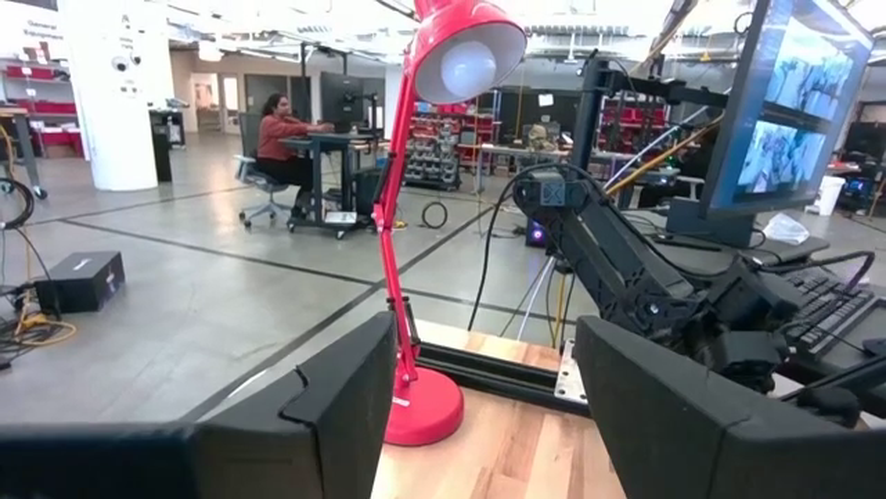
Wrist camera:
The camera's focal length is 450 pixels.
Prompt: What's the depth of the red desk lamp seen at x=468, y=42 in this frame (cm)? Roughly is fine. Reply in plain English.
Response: The distance from the camera to the red desk lamp seen at x=468, y=42 comes out to 43 cm.

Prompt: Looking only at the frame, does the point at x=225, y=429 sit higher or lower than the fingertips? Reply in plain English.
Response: The point at x=225, y=429 is lower in the frame.

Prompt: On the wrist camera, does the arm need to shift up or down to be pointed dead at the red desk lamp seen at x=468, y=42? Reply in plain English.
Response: To face the red desk lamp seen at x=468, y=42 head-on, the arm should shift in its camera frame up.

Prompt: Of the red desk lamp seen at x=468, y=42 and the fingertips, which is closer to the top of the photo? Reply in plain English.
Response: The red desk lamp seen at x=468, y=42 is closer to the top edge than the fingertips.

